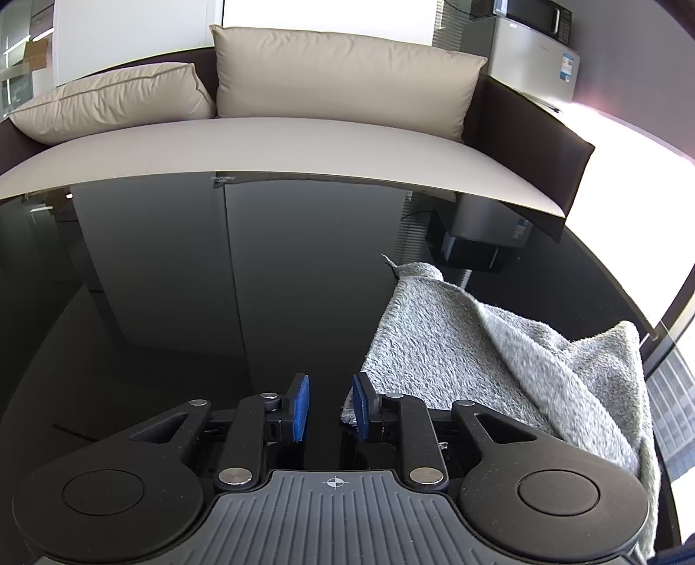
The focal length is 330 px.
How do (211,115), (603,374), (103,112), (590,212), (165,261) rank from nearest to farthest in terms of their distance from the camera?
1. (603,374)
2. (165,261)
3. (103,112)
4. (211,115)
5. (590,212)

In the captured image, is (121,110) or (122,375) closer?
(122,375)

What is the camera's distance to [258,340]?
0.701 feet

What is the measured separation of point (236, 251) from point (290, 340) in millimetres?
119

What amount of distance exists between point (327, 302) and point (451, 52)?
1.219 meters

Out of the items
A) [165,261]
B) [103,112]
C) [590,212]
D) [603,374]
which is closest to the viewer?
[603,374]

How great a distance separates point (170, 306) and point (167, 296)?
0.044 ft

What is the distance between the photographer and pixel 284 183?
1.338 ft

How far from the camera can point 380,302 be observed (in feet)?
0.819

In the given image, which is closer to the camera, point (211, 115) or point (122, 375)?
point (122, 375)

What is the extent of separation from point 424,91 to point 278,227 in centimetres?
98.3

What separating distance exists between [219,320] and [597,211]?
5.574 ft

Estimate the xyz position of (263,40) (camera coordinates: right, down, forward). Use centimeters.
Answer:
(-24.3, -92.4, 83.0)

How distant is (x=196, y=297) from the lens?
24.0 cm

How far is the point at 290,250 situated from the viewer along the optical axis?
0.292 m

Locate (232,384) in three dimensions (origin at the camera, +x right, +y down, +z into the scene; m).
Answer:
(-0.061, 0.045, 0.186)

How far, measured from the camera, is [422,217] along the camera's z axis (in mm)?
365

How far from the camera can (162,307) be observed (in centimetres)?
22.8

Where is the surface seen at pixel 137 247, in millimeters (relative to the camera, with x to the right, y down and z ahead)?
(-201, -61, 286)

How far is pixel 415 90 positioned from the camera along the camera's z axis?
92.9cm

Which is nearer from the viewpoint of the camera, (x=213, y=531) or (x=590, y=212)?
(x=213, y=531)

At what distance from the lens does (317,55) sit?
33.92 inches

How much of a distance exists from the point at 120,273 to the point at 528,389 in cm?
33.5
